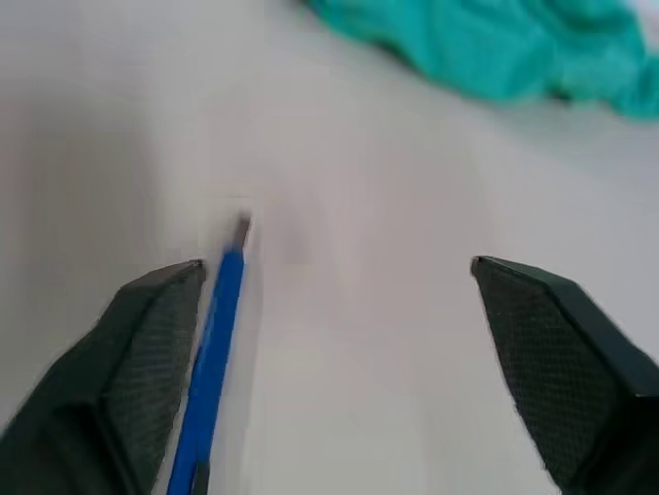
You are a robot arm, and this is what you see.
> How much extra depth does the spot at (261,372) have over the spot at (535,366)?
Roughly 0.085 metres.
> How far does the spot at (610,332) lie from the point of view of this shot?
Roughly 0.065 metres.
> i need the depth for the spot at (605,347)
Roughly 0.062 metres.
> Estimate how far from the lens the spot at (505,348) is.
Roughly 0.088 metres.
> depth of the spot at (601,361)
Roughly 0.061 metres.
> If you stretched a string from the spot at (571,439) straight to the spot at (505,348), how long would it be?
Roughly 0.024 metres.
